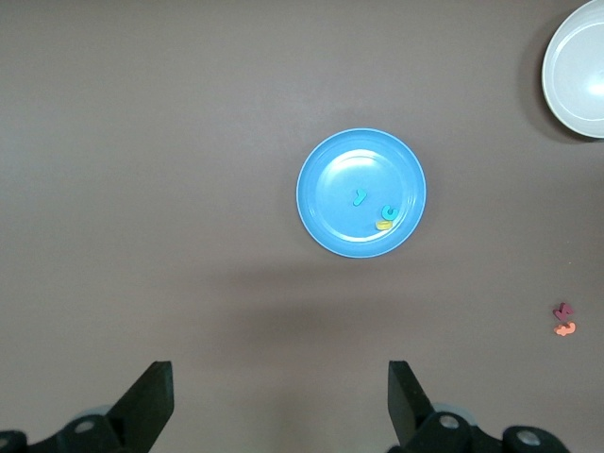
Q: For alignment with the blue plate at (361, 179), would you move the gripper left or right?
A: Right.
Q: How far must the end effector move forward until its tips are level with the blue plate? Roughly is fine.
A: 17 in.
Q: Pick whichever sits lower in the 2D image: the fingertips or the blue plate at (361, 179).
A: The fingertips.
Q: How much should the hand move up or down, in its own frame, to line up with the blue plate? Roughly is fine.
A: 4 in up.
